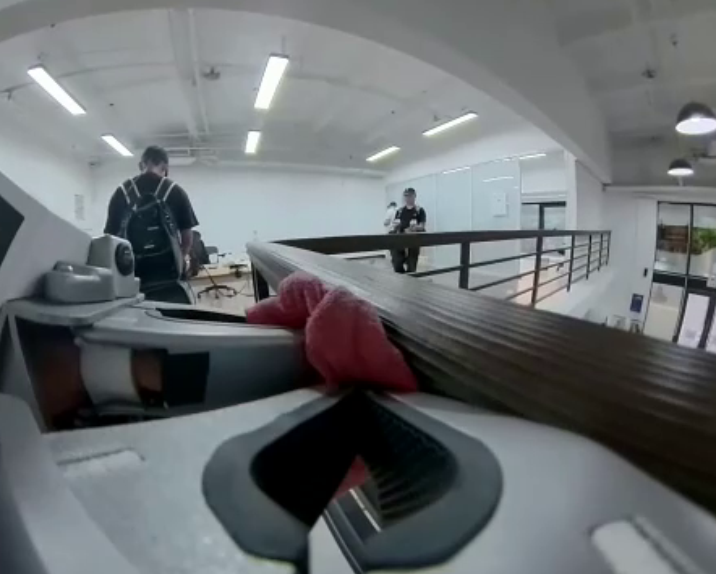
distance from the surface at (219, 93) to the surface at (305, 106)?
(A) 369 cm
(B) 35 cm
(C) 76 cm
(D) 168 cm
Answer: (D) 168 cm
Give the depth of the surface at (157, 117) relative to the camera.
(A) 601 cm
(B) 332 cm
(C) 1090 cm
Answer: (B) 332 cm
Is the surface at (305, 106) located more distant from the camera compared to the surface at (198, 55)?
(A) No
(B) Yes
Answer: (B) Yes
Depth of the surface at (219, 93) from the viewer?
(A) 684 cm
(B) 318 cm
Answer: (B) 318 cm
Does the surface at (528, 187) or the surface at (457, 269) sit farther from the camera?
(A) the surface at (457, 269)
(B) the surface at (528, 187)
Answer: (B) the surface at (528, 187)
How far away from the viewer does the surface at (306, 138) sit?
(A) 563 cm
(B) 1006 cm
Answer: (A) 563 cm
